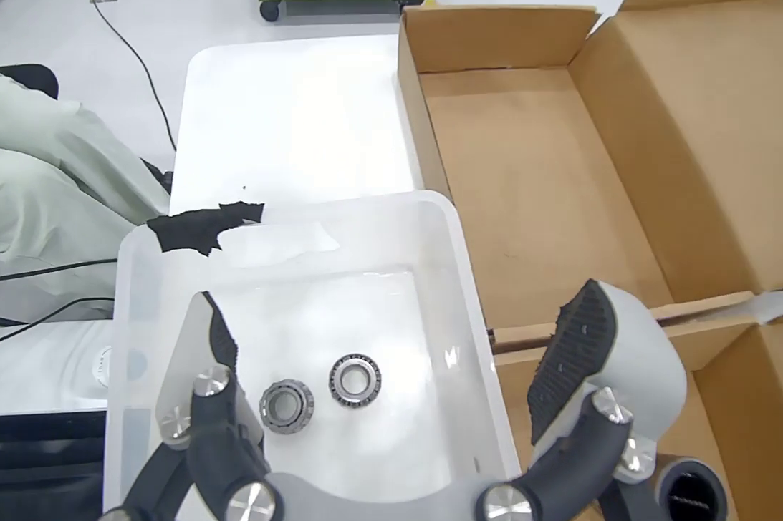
[request] What's the minimum gripper opening that fits around the bearing at x=286, y=408, in cm? Digits only.
[reply] 3.8
[request] Give me the depth of the bearing at x=286, y=408. (in cm) Digits only.
[reply] 24.6
